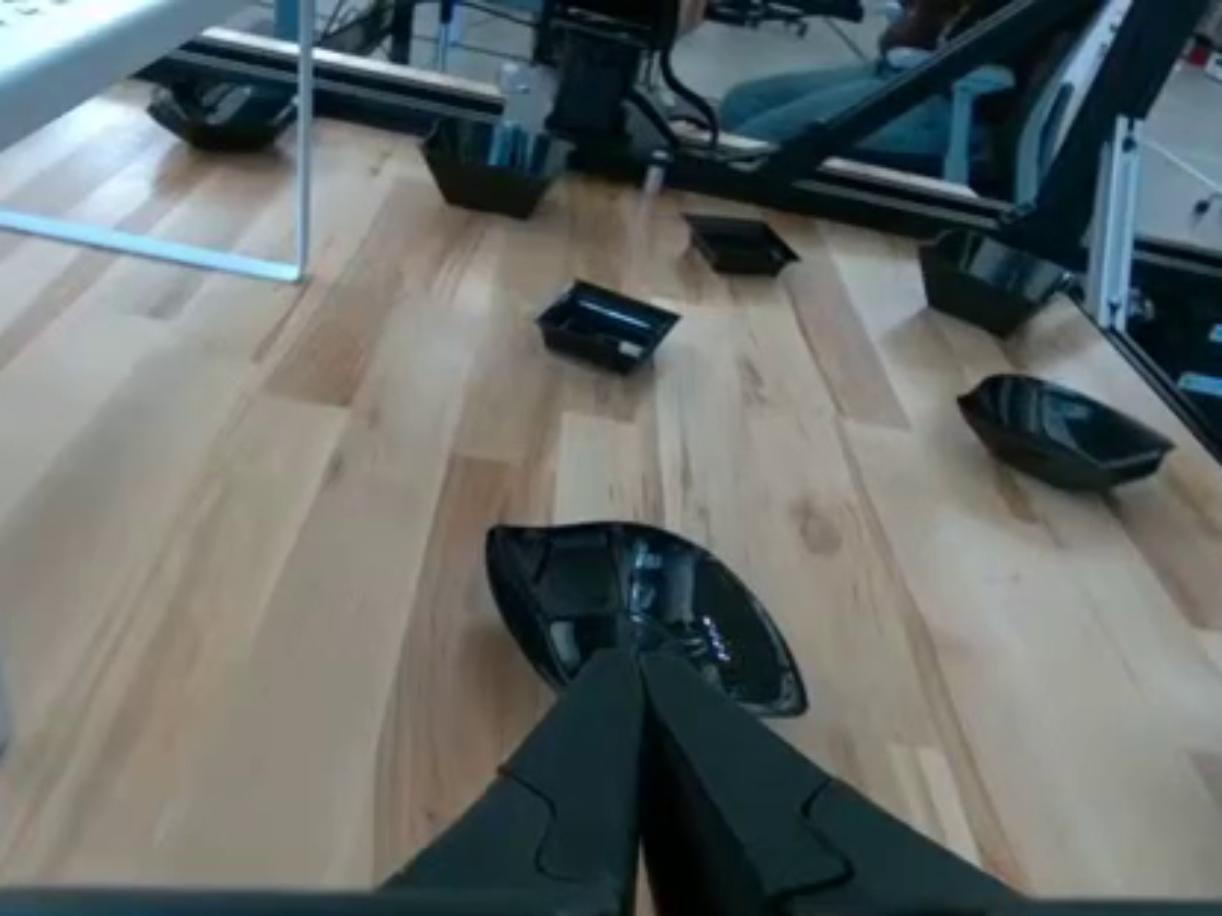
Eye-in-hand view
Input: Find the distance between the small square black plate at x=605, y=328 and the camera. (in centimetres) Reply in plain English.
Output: The range from the camera to the small square black plate at x=605, y=328 is 47.2 cm.
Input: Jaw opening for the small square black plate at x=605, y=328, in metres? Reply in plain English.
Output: Measured across, the small square black plate at x=605, y=328 comes to 0.057 m.
